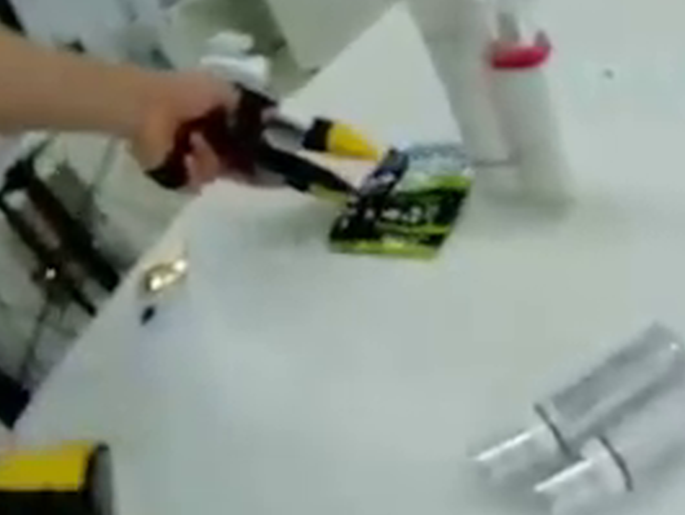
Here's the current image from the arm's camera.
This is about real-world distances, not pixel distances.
The straight-line distance between point [267, 461] and point [533, 172] is 27.3 cm.
In camera coordinates, point [391, 311] has a depth of 38.4 cm.
Measured from the camera, point [531, 138] is 35.1 cm away.
A string stretched from point [391, 311] to point [536, 63] would measure 19.7 cm.
The camera sees point [267, 461] at a depth of 33.2 cm.
The distance of point [202, 89] from point [290, 513] is about 33.9 cm.
Point [533, 172] has a depth from the camera of 37.1 cm.
Point [202, 89] is at a depth of 44.2 cm.
